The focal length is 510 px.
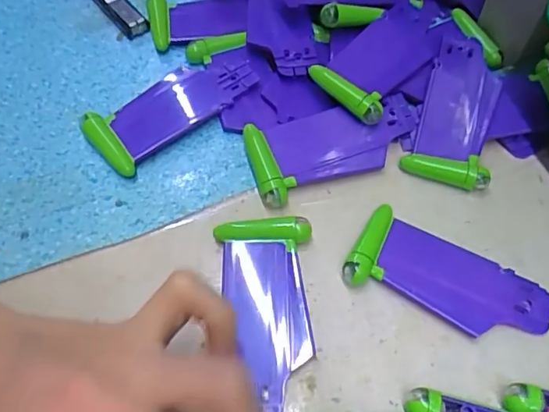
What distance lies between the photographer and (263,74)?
28.4 cm

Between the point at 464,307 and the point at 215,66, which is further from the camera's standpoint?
the point at 215,66

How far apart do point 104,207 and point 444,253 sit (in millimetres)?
164

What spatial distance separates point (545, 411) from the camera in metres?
0.194

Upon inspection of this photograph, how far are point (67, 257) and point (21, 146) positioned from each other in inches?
2.78

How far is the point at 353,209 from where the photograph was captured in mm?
252

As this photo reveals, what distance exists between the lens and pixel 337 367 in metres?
0.212

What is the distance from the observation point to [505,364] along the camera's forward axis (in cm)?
20.9

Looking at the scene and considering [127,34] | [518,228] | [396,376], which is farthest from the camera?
[127,34]

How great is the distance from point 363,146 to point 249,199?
0.064 metres

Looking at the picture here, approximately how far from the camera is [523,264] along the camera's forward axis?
232 mm

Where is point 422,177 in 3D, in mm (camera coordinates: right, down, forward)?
(77, -15, 259)

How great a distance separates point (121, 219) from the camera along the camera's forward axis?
9.75 inches

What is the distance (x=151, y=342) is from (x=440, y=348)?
122mm

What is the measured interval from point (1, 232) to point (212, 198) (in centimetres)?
9.8

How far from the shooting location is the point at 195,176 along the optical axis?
26.0 cm

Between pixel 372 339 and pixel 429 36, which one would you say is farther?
pixel 429 36

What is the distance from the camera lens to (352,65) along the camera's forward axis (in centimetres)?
26.9

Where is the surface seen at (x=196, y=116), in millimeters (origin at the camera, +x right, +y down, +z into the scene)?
(-42, -48, 277)

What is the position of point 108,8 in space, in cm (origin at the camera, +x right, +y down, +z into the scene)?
(-10.0, -11.9, 31.5)

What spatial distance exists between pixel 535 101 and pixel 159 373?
23.2 centimetres

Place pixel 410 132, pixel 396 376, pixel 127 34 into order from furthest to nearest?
pixel 127 34 > pixel 410 132 > pixel 396 376
